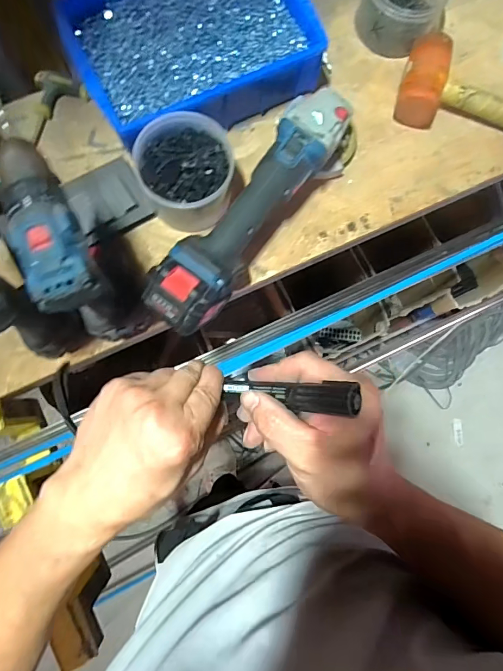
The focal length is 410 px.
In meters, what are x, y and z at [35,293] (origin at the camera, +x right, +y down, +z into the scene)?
(-0.167, -0.032, 0.318)

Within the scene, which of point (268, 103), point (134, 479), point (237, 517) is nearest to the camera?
point (134, 479)

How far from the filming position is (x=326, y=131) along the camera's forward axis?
0.486 meters

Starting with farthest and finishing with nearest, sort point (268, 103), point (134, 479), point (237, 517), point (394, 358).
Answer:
point (394, 358) > point (268, 103) > point (237, 517) > point (134, 479)

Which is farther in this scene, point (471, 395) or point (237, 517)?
point (471, 395)

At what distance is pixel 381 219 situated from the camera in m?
0.576

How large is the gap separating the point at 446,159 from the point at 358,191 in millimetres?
135

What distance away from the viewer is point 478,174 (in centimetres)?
58.7

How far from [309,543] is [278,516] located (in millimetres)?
53

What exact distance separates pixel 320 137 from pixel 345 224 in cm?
13.1

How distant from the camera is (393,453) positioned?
1480 mm

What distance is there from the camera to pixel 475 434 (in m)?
1.445

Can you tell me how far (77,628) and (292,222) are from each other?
1.897ft

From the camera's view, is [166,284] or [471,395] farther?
[471,395]

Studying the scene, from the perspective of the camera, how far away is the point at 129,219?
0.539 m

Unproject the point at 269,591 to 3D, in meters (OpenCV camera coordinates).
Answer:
(0.014, 0.193, 0.313)

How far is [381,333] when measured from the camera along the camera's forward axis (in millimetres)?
966

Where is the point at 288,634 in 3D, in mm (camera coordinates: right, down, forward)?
(23, 191, 263)

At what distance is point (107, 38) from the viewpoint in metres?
0.518

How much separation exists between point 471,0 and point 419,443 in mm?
1234

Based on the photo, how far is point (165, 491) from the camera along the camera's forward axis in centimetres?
27.0

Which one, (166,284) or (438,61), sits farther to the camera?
(438,61)

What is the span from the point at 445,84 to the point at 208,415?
1.887 ft
